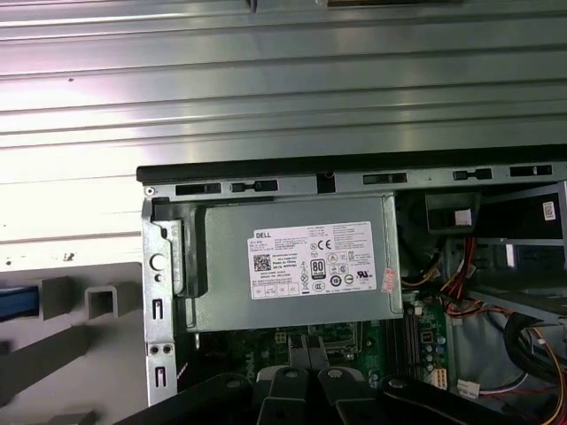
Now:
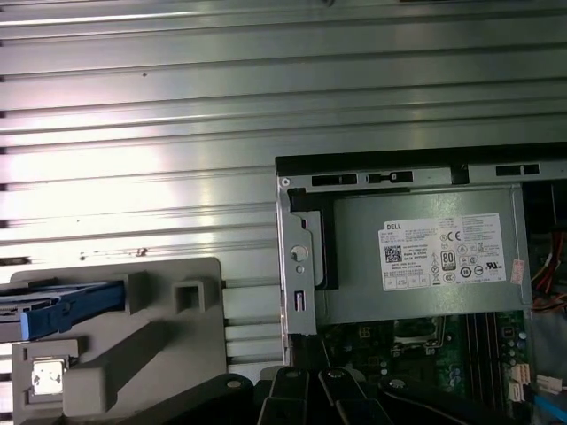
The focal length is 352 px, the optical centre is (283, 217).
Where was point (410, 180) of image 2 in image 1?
[275, 188]
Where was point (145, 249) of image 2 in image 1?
[72, 254]
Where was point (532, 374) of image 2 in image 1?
[452, 378]
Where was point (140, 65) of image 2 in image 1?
[66, 70]
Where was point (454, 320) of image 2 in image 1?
[375, 325]
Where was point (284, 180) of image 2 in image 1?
[148, 189]
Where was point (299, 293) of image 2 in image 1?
[158, 301]
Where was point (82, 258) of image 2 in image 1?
[9, 262]
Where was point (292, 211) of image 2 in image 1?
[153, 220]
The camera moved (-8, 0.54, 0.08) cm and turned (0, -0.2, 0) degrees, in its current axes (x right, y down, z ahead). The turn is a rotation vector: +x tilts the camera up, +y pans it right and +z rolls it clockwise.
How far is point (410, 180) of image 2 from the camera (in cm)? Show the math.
In image 1: (275, 188)
Lens distortion: small
Corrected for the turn = (275, 188) rotated by (0, 0.2, 0) degrees = (276, 188)
Disparity in x = 276 − 410 = -134 px
Pixels from centre = 276 − 283 = -7 px
Depth = (focal length × move right − pixels from centre × move ahead) / disparity = (352 × (-8) − (-7) × 0.08) / (-134) = (-2816 − (-0.56)) / (-134) = -2815.44 / (-134) = 21.0 cm
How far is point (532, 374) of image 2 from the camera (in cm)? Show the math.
In image 1: (452, 378)
Lens distortion: small
Corrected for the turn = (452, 378) rotated by (0, 0.2, 0) degrees = (454, 378)
Disparity in x = 454 − 532 = -78 px
Pixels from centre = 454 − 283 = 171 px
Depth = (focal length × move right − pixels from centre × move ahead) / disparity = (352 × (-8) − 171 × 0.08) / (-78) = (-2816 − 13.68) / (-78) = -2829.68 / (-78) = 36.3 cm
